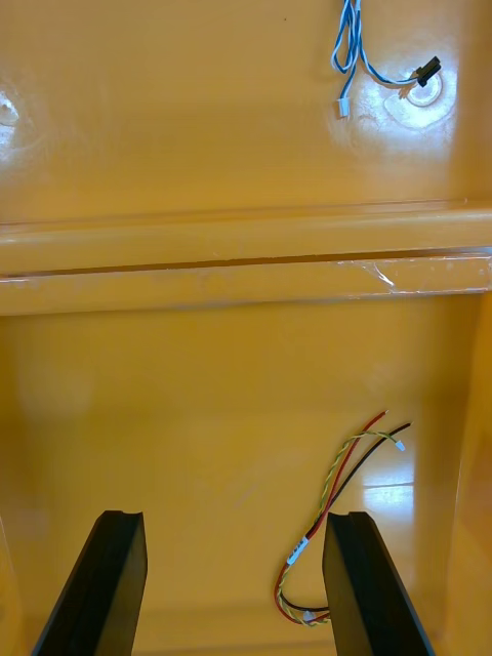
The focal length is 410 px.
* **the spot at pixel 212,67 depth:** 19.6 centimetres
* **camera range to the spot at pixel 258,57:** 19.6 centimetres
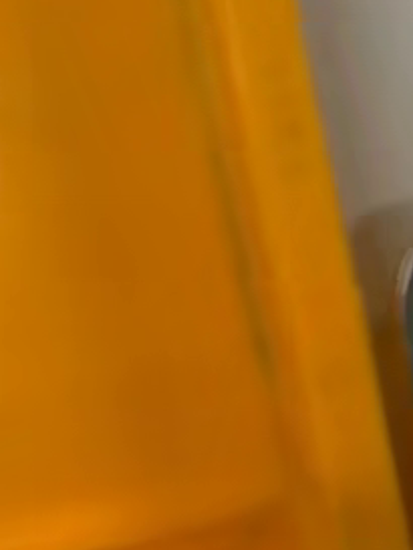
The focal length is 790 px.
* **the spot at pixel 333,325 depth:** 17.4 centimetres
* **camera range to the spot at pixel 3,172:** 23.5 centimetres
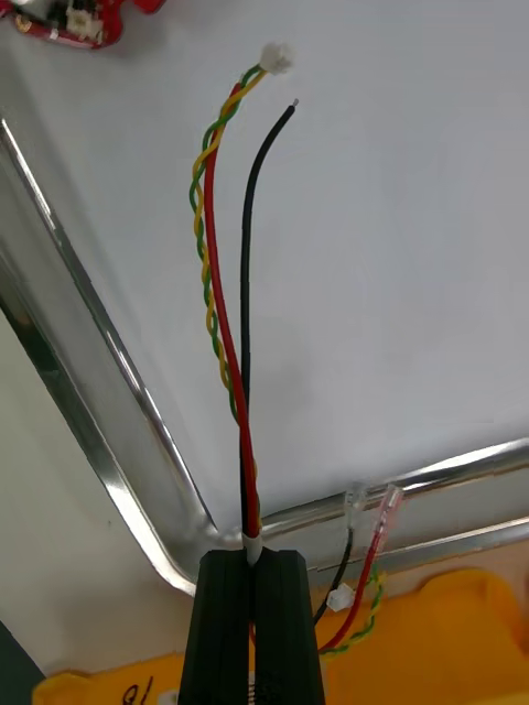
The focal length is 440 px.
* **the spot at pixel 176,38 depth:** 15.0 centimetres
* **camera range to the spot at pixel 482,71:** 14.9 centimetres
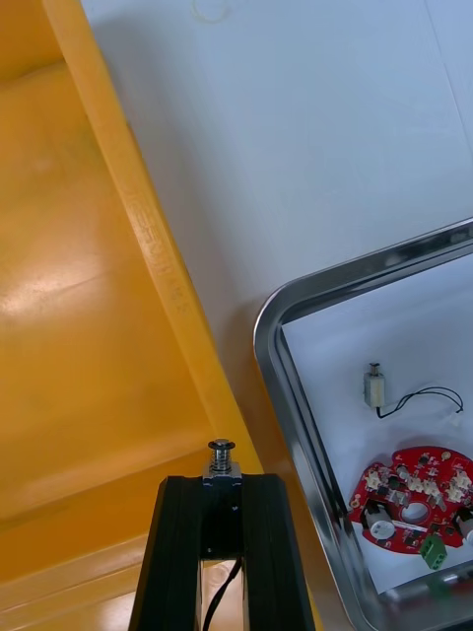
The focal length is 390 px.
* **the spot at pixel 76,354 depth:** 26.1 centimetres
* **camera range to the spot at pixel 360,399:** 26.2 centimetres
